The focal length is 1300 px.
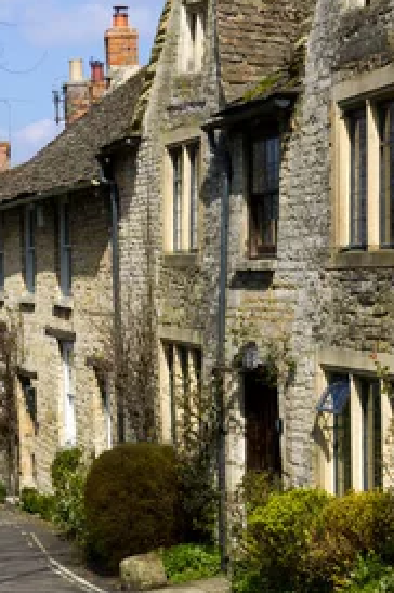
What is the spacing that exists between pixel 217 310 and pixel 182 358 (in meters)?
2.04

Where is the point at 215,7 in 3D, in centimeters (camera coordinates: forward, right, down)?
(1749, 25, -388)

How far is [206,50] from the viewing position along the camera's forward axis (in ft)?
58.7

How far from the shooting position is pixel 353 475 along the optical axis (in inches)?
535

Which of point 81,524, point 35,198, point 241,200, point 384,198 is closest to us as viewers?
point 384,198

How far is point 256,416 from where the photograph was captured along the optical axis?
1644 cm

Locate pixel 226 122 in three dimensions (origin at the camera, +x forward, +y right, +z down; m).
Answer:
(16.27, 0.37, -2.18)

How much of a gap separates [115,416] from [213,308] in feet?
14.8

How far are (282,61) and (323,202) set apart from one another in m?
3.96

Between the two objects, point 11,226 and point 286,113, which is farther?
point 11,226

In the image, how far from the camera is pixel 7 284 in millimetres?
28629

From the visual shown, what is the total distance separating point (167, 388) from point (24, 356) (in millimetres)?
8425

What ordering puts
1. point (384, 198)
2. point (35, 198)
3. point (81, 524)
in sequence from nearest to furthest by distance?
point (384, 198) → point (81, 524) → point (35, 198)

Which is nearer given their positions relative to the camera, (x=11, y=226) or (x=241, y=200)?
(x=241, y=200)

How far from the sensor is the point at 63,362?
81.3 ft

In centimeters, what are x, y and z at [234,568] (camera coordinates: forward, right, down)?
(1544, 45, 321)

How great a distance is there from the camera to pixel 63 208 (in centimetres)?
2426

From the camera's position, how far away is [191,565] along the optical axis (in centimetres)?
1677

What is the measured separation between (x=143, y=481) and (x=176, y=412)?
169 centimetres

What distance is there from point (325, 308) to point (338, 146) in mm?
1761

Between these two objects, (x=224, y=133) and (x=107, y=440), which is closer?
(x=224, y=133)

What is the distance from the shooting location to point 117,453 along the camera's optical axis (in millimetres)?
18060

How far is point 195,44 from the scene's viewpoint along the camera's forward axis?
61.5 ft
